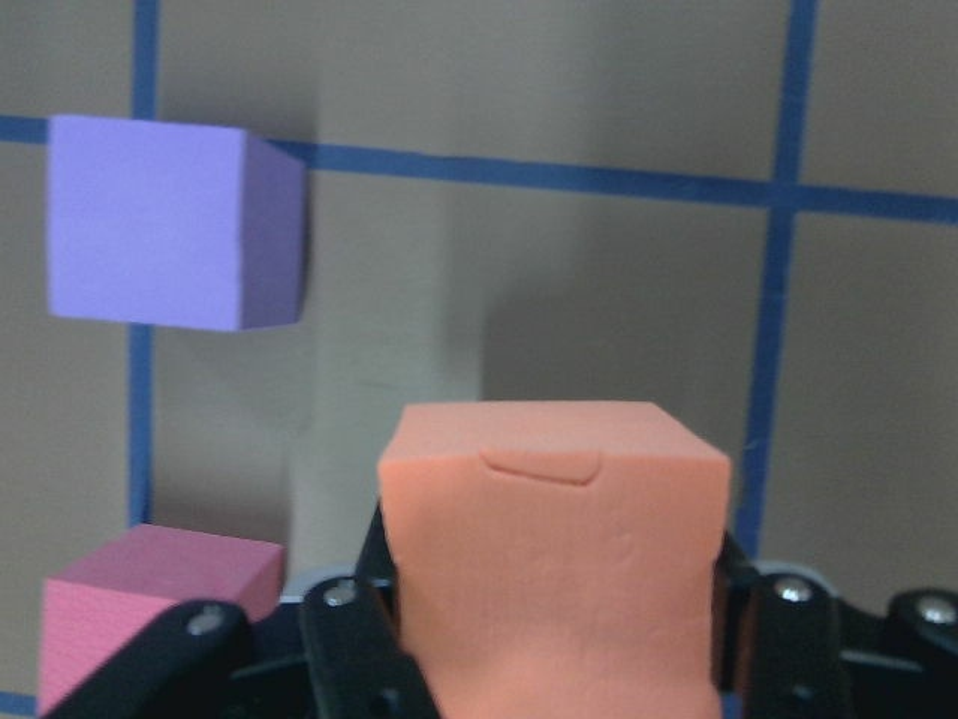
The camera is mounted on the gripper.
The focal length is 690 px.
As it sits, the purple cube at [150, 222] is 2.4 inches tall.
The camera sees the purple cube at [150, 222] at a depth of 8.2 inches.
